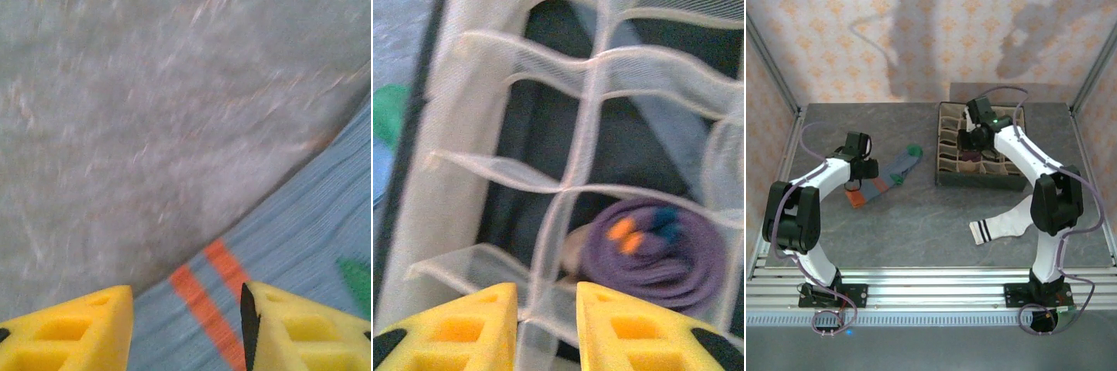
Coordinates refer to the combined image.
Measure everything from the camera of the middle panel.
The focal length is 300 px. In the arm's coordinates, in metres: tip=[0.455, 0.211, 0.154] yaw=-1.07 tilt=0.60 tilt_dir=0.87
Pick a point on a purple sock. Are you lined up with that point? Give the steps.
Purple sock: pixel (651, 255)
Spot straight below the gripper: (590, 248)
Offset right in the picture ≈ 0.035 m
Offset up in the picture ≈ 0.008 m, after correcting for the viewing angle (in raw pixels, the point is below the landing spot)
Picture right, in the arm's axes = (cos(yaw), sin(yaw)) = (cos(-1.07), sin(-1.07)) = (0.480, -0.877)
Picture up, in the arm's axes = (-sin(yaw), cos(yaw)) = (0.877, 0.480)
Move = offset right × picture right + offset up × picture up = 0.035 × (0.480, -0.877) + 0.008 × (0.877, 0.480) = (0.024, -0.027) m
Goal = tip + move = (0.455, 0.211) + (0.024, -0.027) = (0.479, 0.184) m
Distance to move = √(0.024² + (-0.027)²) = 0.036 m
Lined up (within 0.02 m)? 0.036 ≥ 0.02, so no
